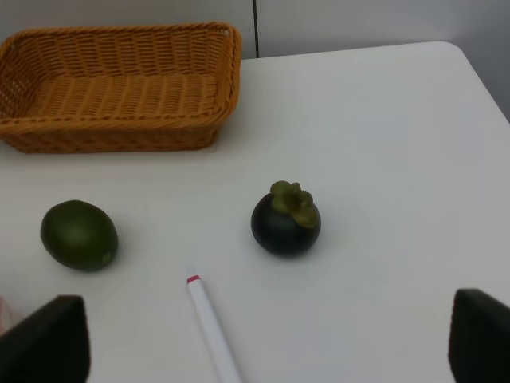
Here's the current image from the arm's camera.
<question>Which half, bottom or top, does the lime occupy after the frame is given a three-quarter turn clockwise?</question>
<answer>bottom</answer>
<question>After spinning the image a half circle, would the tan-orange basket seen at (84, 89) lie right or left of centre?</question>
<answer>right</answer>
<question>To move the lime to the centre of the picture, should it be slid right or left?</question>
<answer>right</answer>
